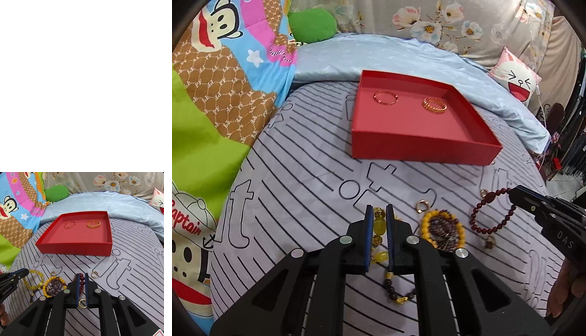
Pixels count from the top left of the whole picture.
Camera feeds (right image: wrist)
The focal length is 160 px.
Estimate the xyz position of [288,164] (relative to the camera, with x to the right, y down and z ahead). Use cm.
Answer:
(-12.5, -0.5, 19.6)

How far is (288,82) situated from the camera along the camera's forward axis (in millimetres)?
314

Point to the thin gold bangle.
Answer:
(386, 98)

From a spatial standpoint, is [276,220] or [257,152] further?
[257,152]

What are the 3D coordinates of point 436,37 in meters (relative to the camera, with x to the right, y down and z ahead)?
(0.410, -0.935, 0.794)

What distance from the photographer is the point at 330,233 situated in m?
0.152

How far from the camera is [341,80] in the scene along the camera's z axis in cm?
36.1

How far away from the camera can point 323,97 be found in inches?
12.31

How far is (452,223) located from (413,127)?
0.177 meters

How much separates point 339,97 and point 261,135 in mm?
183

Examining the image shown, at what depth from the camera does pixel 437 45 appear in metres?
0.848

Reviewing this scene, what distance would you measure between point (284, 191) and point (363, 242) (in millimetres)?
146

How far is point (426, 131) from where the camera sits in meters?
0.275

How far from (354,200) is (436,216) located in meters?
0.098

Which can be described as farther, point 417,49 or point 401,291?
point 417,49

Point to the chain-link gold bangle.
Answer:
[434,105]

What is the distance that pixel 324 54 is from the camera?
431 millimetres

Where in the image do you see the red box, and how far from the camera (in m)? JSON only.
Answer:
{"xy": [420, 145], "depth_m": 0.197}

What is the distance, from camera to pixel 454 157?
8.62 inches

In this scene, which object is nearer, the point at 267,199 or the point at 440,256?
the point at 440,256
